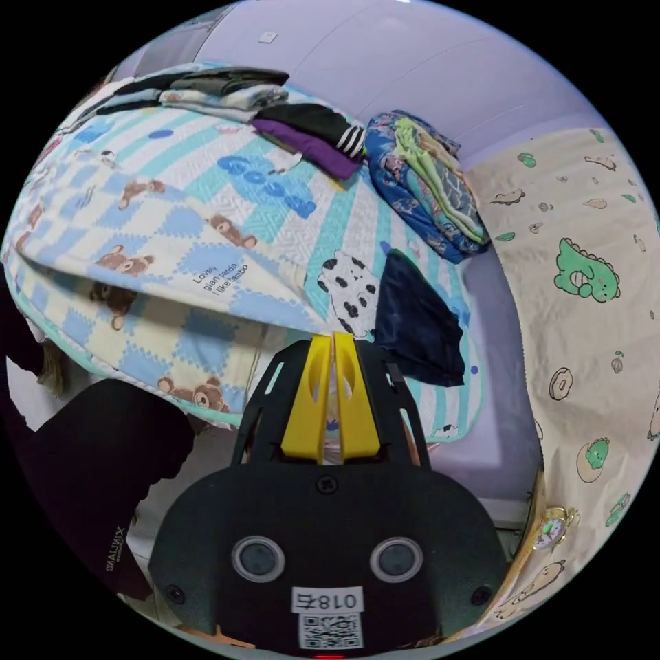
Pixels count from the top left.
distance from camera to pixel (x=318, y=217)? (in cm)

46.0cm

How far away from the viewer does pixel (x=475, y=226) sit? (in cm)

68.2cm

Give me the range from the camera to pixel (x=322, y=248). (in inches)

17.6in

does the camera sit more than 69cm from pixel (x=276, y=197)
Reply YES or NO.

NO

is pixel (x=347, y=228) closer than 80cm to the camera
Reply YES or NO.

YES

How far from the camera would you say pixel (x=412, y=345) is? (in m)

0.462m

